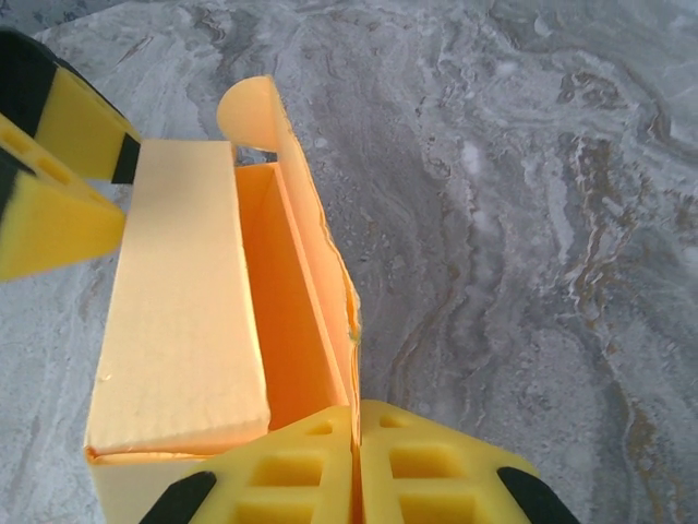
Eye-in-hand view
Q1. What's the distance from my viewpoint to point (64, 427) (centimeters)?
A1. Point (64, 427) sits about 23.2 centimeters away.

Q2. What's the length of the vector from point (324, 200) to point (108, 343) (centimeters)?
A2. About 21.0 centimeters.

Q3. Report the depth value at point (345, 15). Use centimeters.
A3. It's 43.3 centimeters away.

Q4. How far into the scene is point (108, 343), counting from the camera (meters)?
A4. It's 0.104 meters away.

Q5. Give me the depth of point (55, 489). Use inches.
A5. It's about 8.5 inches away.

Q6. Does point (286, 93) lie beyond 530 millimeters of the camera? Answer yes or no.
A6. No

